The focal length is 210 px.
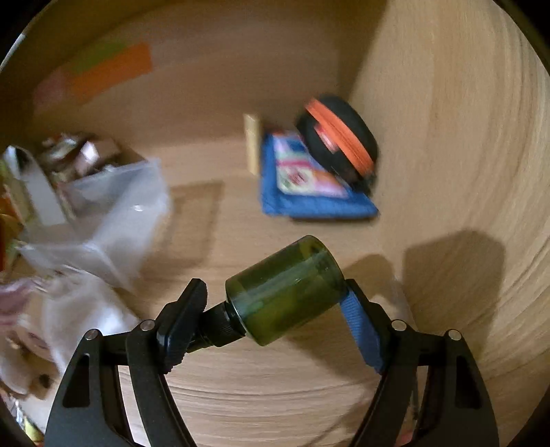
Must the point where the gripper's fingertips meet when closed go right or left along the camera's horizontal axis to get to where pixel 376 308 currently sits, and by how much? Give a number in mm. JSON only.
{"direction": "right", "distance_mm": 46}

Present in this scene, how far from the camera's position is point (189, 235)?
0.256 meters

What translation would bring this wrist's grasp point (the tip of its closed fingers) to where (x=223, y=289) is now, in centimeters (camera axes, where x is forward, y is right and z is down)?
(6.8, -4.8, 2.3)

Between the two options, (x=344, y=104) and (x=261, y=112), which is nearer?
(x=344, y=104)

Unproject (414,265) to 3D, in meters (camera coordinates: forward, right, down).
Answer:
(0.158, 0.129, 0.034)

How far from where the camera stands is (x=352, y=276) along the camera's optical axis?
20.0cm

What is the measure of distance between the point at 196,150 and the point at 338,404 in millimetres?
422

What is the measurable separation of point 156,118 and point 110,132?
119mm

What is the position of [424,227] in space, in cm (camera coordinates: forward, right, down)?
(14.3, 12.7, -0.1)

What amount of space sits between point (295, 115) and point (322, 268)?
1.050 feet

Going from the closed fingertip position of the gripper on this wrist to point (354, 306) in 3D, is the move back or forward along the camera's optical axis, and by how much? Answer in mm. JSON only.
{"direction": "back", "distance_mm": 38}

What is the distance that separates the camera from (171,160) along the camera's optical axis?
372 mm

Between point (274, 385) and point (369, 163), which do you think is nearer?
point (274, 385)

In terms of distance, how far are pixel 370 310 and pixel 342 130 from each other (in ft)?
0.611

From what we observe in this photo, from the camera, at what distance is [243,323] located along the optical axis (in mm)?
87

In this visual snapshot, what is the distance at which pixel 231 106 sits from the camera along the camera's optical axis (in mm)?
316

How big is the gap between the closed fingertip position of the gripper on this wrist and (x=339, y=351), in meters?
0.085

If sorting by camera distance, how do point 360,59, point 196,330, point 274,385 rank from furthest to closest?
point 360,59, point 274,385, point 196,330

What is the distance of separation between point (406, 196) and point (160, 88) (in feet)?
1.315

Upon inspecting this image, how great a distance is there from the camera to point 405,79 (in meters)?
0.125

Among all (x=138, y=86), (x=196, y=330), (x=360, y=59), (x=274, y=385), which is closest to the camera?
(x=196, y=330)

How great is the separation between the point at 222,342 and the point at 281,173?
0.185 meters

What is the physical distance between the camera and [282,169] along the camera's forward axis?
0.773 ft

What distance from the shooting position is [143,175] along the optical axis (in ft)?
0.864

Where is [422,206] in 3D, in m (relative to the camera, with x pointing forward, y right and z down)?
(0.144, 0.126, -0.019)

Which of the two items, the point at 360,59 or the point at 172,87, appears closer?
the point at 360,59

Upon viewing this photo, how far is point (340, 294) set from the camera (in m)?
0.098
